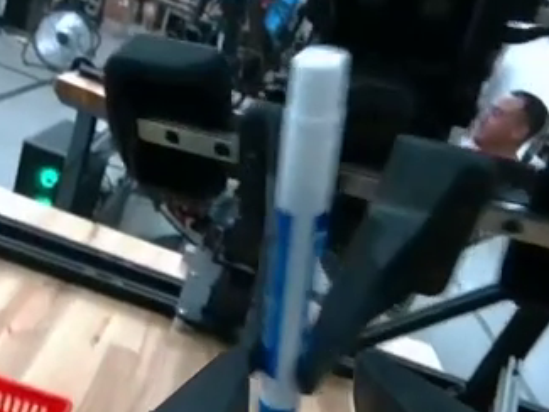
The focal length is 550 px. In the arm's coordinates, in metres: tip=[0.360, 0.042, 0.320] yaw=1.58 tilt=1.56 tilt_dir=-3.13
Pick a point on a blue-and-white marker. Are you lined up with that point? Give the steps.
Blue-and-white marker: at (289, 242)
Spot straight below the gripper: below the picture
Gap right in the picture: about -0.012 m
Gap up in the picture: about 0.016 m
Picture right, in the arm's axes = (cos(yaw), sin(yaw)) = (cos(1.58), sin(1.58)) = (-0.009, 1.000)
Picture up, in the arm's axes = (-sin(yaw), cos(yaw)) = (-1.000, -0.009)
Move = gap right * picture right + gap up * picture up = -0.012 * (-0.009, 1.000) + 0.016 * (-1.000, -0.009) = (-0.016, -0.012) m
New position = tip + move = (0.360, 0.042) + (-0.016, -0.012) = (0.344, 0.030) m
Distance to move = sqrt((-0.016)^2 + (-0.012)^2) = 0.02000 m
Lined up (within 0.02 m)? 0.02000 >= 0.02, so no
